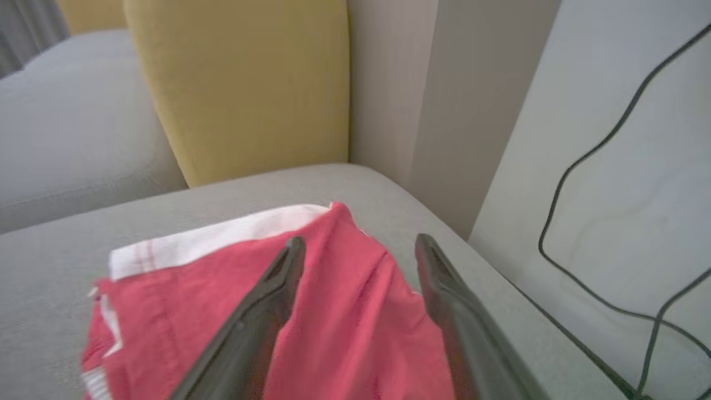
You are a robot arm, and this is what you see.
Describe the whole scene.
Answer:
A red and white piece of fabric lies on a grey upholstered surface, with two dark gripper fingers reaching over it. A yellow cushion stands behind it, next to a grey upright side. On the right, a dark cable hangs against a pale wall.
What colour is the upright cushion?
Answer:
The cushion is yellow.
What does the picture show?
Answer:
It shows a gripper's two dark fingers above a red and white cloth on a grey sofa-like seat.
Can you tell how far the point at (129, 151) is from the camera (m)? Roughly is fine.
Answer:
0.48 metres
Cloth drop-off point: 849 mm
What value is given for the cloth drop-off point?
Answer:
849 mm
